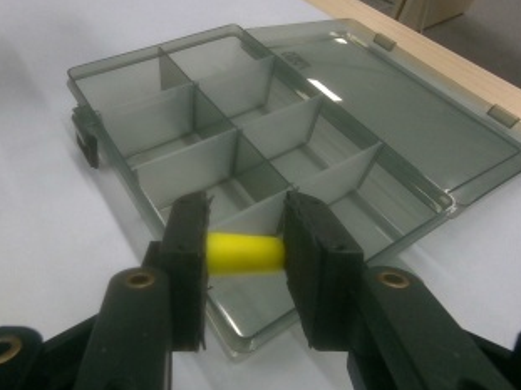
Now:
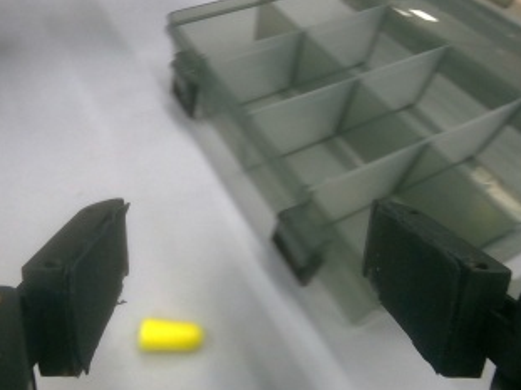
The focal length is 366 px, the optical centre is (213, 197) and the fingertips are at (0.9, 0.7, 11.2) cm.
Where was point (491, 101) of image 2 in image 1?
[361, 142]
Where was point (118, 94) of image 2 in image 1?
[26, 145]
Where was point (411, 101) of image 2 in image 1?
[303, 140]
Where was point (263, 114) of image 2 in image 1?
[149, 167]
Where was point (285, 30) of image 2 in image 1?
[182, 82]
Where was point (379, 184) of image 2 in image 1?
[267, 222]
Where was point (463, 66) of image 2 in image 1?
[337, 111]
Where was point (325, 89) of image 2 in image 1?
[209, 140]
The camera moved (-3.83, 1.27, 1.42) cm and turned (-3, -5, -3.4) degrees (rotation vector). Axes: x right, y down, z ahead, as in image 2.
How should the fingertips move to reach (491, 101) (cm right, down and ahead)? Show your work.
In image 1: (361, 142)
Lens distortion: small
Corrected for the turn = (361, 142) rotated by (3, 5, 3.4) degrees = (405, 130)
Parallax in x = 405 - 491 = -86 px
Pixels from centre = 405 - 213 = 192 px
Depth = (focal length * move right - pixels from centre * move ahead) / parallax = (366 * (-3.83) - 192 * 1.42) / (-86) = (-1401.78 - 272.64) / (-86) = -1674.42 / (-86) = 19.5 cm
Right of the camera ~ 15.0 cm
Down from the camera ~ -5.2 cm
From the fingertips = (right, down, depth) - fingertips = (15.0, -5.2, 19.5) - (0.9, 0.7, 11.2) = (14.1, -5.9, 8.3) cm
Would closing now pinch that exact spot? no
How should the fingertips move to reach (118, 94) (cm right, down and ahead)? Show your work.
In image 1: (26, 145)
Lens distortion: small
Corrected for the turn = (26, 145) rotated by (3, 5, 3.4) degrees = (67, 118)
Parallax in x = 67 - 118 = -51 px
Pixels from centre = 67 - 213 = -146 px
Depth = (focal length * move right - pixels from centre * move ahead) / parallax = (366 * (-3.83) - (-146) * 1.42) / (-51) = (-1401.78 - (-207.32)) / (-51) = -1194.46 / (-51) = 23.4 cm
Right of the camera = (x - centre x) * depth / focal length = (118 - 213) * 23.4 / 366 = -6.1 cm
Down from the camera = (y - centre y) * depth / focal length = (94 - 197) * 23.4 / 366 = -6.6 cm
From the fingertips = (right, down, depth) - fingertips = (-6.1, -6.6, 23.4) - (0.9, 0.7, 11.2) = (-7.0, -7.3, 12.2) cm
Would closing now pinch that exact spot? no
